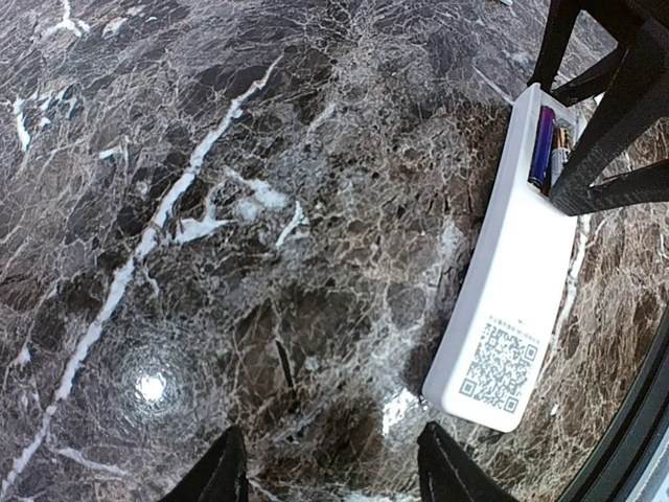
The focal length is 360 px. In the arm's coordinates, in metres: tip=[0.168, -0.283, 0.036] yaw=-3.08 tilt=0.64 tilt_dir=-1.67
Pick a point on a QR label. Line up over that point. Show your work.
QR label: pixel (498, 373)
Spot straight below the gripper: (324, 420)
Offset right in the picture: about 0.056 m
Offset up in the picture: about 0.015 m
Picture right, in the arm's axes = (cos(yaw), sin(yaw)) = (cos(-3.08), sin(-3.08)) = (-0.998, -0.062)
Picture up, in the arm's axes = (-sin(yaw), cos(yaw)) = (0.062, -0.998)
Move = offset right * picture right + offset up * picture up = 0.056 * (-0.998, -0.062) + 0.015 * (0.062, -0.998) = (-0.055, -0.018) m
Goal = tip + move = (0.168, -0.283) + (-0.055, -0.018) = (0.113, -0.301) m
Distance to move = sqrt((-0.055)^2 + (-0.018)^2) = 0.058 m
Lined up to begin with (within 0.02 m)? 0.058 >= 0.02, so no
